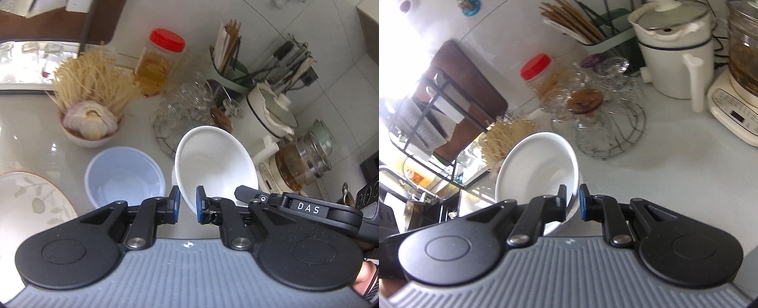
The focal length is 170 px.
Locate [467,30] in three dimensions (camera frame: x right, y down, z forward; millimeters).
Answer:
(-287, -321, 344)

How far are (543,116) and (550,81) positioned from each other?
13.9 centimetres

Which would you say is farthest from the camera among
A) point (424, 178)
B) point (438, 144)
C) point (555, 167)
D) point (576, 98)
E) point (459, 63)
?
point (424, 178)

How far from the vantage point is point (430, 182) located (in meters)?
0.735

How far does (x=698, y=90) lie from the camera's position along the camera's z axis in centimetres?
23.0

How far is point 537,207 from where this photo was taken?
0.084 m

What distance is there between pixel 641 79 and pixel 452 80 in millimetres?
507

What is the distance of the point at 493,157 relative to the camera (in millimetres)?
384

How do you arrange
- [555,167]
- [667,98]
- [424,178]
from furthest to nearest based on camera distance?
[424,178]
[667,98]
[555,167]

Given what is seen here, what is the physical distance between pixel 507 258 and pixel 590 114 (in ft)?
0.836

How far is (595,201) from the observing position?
0.325 ft

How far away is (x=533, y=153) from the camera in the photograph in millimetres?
194

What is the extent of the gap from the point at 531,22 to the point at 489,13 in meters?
0.124

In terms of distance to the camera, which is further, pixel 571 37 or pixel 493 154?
pixel 571 37

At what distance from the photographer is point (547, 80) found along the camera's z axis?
423 millimetres

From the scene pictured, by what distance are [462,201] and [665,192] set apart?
642mm

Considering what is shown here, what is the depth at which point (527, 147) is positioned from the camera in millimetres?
192

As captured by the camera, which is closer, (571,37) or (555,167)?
(555,167)

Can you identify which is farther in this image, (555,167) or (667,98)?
(667,98)

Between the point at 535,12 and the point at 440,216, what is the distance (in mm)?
913

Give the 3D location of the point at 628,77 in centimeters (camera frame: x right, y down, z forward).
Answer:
(10.9, -12.7, 30.1)

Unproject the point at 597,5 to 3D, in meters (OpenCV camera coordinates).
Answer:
(0.072, -0.383, 0.363)

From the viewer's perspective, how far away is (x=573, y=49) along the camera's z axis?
41.5 centimetres
